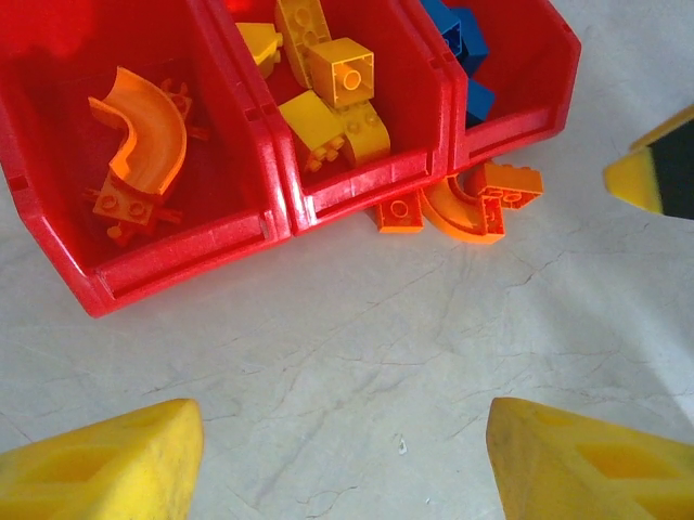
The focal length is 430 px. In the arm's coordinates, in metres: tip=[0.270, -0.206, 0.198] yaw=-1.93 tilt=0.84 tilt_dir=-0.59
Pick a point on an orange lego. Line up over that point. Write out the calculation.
Orange lego: at (398, 216)
Where the gripper would land: (268, 422)
Offset right in the picture ≈ 0.082 m
Offset up in the picture ≈ 0.138 m
Picture right, in the arm's axes = (cos(yaw), sin(yaw)) = (cos(-1.93), sin(-1.93)) = (-0.352, -0.936)
Picture up, in the arm's axes = (-sin(yaw), cos(yaw)) = (0.936, -0.352)
Move = offset right × picture right + offset up × picture up = 0.082 × (-0.352, -0.936) + 0.138 × (0.936, -0.352) = (0.100, -0.125) m
Goal = tip + move = (0.270, -0.206) + (0.100, -0.125) = (0.370, -0.331) m
Length of the move = √(0.100² + (-0.125)²) = 0.160 m
Lined up to begin with (within 0.02 m)? 0.160 ≥ 0.02, so no
